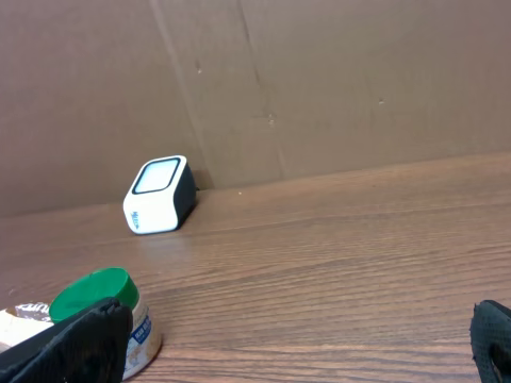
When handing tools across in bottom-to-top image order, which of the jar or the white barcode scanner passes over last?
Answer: the white barcode scanner
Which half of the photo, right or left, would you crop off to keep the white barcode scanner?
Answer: right
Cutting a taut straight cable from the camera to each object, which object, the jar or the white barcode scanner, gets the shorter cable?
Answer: the jar
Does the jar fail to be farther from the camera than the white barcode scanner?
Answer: yes
